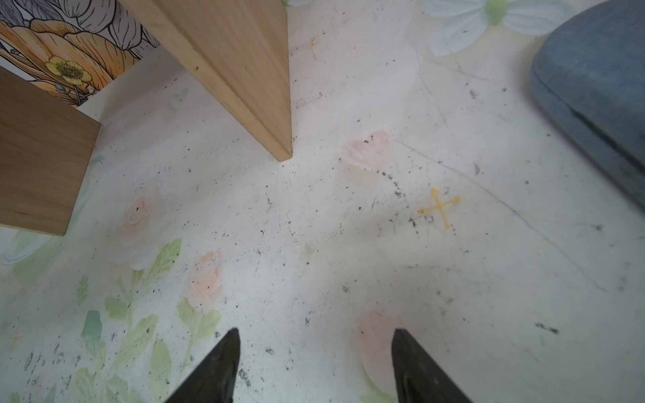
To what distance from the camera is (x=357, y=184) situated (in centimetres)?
17.4

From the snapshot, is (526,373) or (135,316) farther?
(135,316)

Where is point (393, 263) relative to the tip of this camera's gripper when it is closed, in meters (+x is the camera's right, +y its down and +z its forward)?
(0.051, -0.020, 0.053)

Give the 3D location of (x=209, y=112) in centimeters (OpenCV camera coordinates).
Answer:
(-13.4, -11.7, 28.1)

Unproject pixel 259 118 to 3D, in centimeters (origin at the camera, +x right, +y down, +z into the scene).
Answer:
(-4.2, -6.4, 16.4)

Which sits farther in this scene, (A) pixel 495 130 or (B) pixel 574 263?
(A) pixel 495 130

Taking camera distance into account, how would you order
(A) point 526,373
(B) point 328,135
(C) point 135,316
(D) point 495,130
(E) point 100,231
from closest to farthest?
(A) point 526,373
(D) point 495,130
(B) point 328,135
(C) point 135,316
(E) point 100,231

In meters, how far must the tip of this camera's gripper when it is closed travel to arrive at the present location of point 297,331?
0.071

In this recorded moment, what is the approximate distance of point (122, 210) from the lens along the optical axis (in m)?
0.293

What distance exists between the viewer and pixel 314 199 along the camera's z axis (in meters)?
0.185

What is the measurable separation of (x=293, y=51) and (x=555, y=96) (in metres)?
0.229

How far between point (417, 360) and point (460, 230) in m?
0.091

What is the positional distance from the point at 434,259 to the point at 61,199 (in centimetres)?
50.2

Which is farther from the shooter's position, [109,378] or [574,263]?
[109,378]

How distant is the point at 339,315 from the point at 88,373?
274 mm

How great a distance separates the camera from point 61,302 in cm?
28.7

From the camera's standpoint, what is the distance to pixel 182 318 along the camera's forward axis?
202 millimetres

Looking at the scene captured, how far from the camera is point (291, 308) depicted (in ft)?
0.543

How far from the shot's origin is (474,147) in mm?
149

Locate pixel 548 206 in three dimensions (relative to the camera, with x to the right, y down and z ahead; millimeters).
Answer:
(128, -4, 125)

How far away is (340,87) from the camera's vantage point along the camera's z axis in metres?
0.209

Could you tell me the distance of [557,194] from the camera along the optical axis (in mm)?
125

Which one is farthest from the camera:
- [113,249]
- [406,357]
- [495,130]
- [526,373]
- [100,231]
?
[100,231]

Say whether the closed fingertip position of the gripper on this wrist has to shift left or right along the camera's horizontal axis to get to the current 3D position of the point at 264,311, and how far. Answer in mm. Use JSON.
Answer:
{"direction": "left", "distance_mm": 39}

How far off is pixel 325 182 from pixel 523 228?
0.128 meters

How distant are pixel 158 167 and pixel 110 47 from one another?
13.31 inches

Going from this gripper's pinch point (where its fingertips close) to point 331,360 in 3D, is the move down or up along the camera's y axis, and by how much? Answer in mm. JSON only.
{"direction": "down", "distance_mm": 38}
